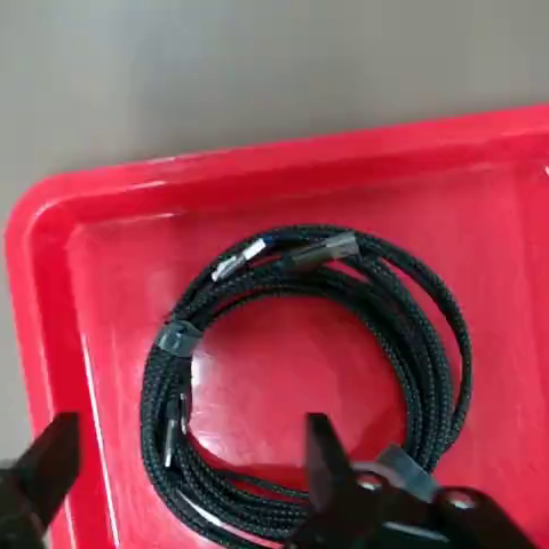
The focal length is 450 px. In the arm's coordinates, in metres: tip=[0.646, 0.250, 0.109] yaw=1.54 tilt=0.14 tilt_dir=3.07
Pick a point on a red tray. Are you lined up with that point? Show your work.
Red tray: pixel (501, 332)
Where the gripper would land: (207, 369)
Offset right in the image ≈ 0.173 m
Offset up in the image ≈ 0.022 m
Image right, in the arm's axes = (cos(yaw), sin(yaw)) = (cos(1.54), sin(1.54)) = (0.031, 1.000)
Image up, in the arm's axes = (-sin(yaw), cos(yaw)) = (-1.000, 0.031)
Move = offset right * image right + offset up * image up = 0.173 * (0.031, 1.000) + 0.022 * (-1.000, 0.031) = (-0.017, 0.174) m
New position = tip + move = (0.646, 0.250) + (-0.017, 0.174) = (0.629, 0.424) m
Length of the move = sqrt((-0.017)^2 + 0.174^2) = 0.175 m
Lined up (within 0.02 m)? 0.175 >= 0.02, so no
